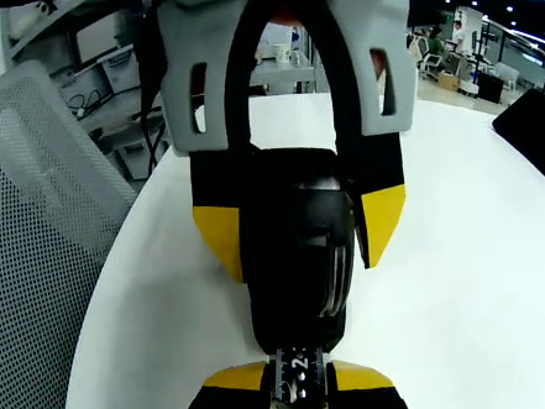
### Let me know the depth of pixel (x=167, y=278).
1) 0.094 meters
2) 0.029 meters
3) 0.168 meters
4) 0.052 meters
3

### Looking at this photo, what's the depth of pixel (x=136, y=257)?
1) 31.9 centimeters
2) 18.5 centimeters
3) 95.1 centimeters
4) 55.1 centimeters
2

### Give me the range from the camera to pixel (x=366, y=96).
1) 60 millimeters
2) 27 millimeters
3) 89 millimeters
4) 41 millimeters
3

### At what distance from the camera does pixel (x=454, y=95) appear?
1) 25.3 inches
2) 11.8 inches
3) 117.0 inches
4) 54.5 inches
3

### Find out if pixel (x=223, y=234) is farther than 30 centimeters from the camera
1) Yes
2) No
2

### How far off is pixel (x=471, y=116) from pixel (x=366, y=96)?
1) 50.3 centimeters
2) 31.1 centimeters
1

